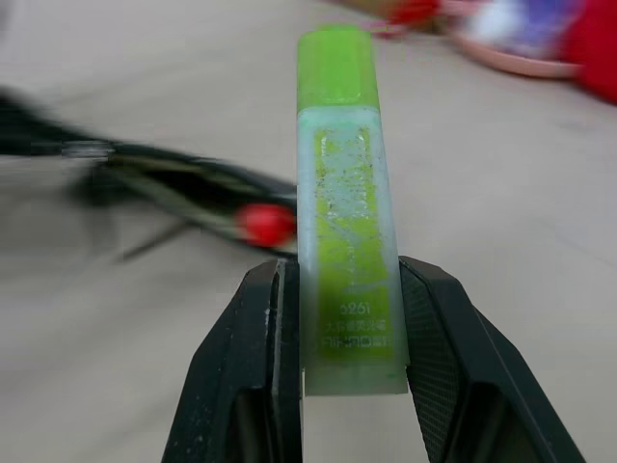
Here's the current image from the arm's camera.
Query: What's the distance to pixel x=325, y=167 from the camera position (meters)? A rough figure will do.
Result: 0.10 meters.
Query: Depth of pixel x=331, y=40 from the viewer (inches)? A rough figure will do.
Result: 5 inches.
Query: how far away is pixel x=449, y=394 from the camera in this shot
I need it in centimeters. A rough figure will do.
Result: 6 centimeters.
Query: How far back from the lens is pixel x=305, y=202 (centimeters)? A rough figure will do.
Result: 10 centimeters.
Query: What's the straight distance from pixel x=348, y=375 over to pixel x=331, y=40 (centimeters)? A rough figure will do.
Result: 10 centimeters.
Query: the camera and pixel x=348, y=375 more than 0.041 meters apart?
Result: Yep.
